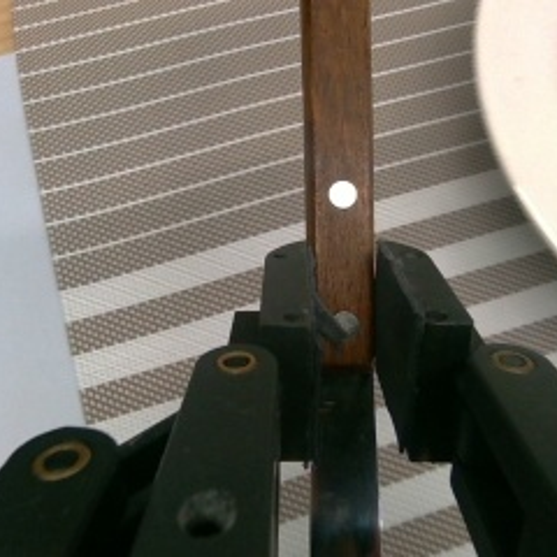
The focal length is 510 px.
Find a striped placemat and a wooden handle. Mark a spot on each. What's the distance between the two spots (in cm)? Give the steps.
Striped placemat: at (161, 80), depth ≈ 19.3 cm
Wooden handle: at (337, 119), depth ≈ 9.6 cm
Gap across the image ≈ 7.5 cm
Depth gap = 19.3 - 9.6 = 9.7 cm
Distance = √(gap across the image² + depth gap²) = √(7.5² + 9.7²) = 12.3 cm
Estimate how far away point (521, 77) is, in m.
0.158
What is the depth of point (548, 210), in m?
0.143
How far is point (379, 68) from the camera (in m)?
0.194
